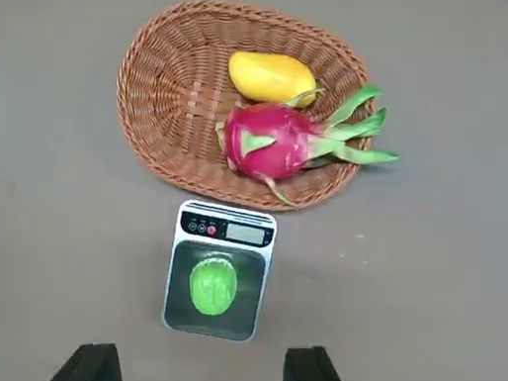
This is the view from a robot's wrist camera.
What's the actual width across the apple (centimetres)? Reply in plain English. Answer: About 6.4cm across.
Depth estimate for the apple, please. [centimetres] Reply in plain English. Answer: Looks like 50.6cm.
